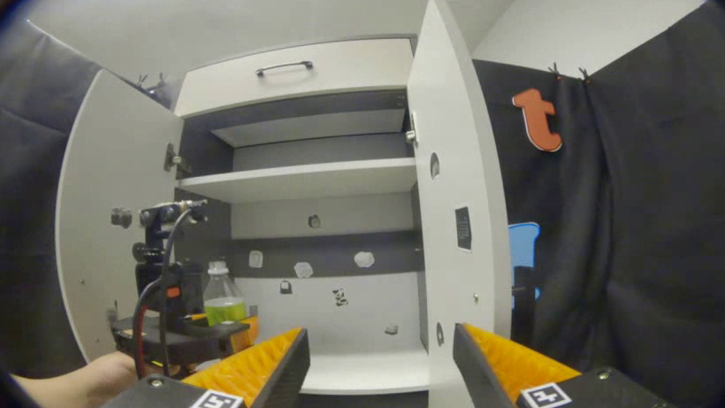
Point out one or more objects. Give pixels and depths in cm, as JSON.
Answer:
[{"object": "white shelf", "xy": [304, 180], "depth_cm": 52.8}, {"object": "handle", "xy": [286, 67], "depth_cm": 49.8}]

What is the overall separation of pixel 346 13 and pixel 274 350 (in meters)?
2.248

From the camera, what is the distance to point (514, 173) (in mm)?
811

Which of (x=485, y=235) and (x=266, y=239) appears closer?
(x=485, y=235)

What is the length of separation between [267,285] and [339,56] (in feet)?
2.169

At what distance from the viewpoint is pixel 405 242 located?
723 millimetres

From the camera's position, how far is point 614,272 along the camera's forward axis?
72.0 cm

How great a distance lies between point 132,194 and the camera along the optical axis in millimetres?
335

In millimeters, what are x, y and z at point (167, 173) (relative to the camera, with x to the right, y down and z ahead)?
(-361, -66, 433)

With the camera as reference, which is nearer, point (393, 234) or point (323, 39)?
point (323, 39)

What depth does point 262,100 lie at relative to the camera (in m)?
0.487

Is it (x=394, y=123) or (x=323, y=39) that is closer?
(x=323, y=39)

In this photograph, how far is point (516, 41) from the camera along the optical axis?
1395mm

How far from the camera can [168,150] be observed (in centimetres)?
43.1

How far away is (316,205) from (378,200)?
0.538 ft

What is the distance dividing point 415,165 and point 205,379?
1.468ft

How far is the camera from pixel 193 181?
18.86 inches

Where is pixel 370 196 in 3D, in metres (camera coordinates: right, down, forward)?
(0.020, -0.024, 0.741)
